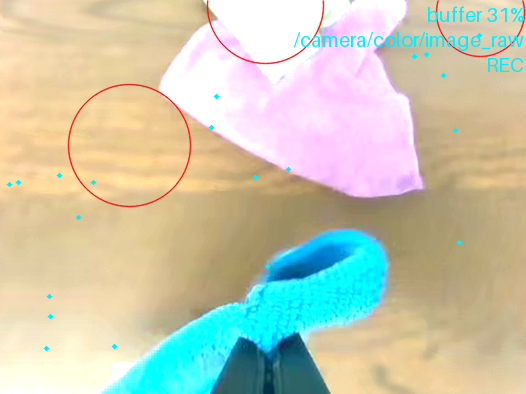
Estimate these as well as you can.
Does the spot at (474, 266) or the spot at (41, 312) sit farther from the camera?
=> The spot at (474, 266).
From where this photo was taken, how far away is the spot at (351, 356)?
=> 42.0 centimetres.
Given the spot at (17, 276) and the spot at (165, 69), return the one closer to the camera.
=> The spot at (17, 276).
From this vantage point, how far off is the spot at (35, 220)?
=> 43.0 centimetres.
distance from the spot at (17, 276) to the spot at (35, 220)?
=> 5.6 centimetres.
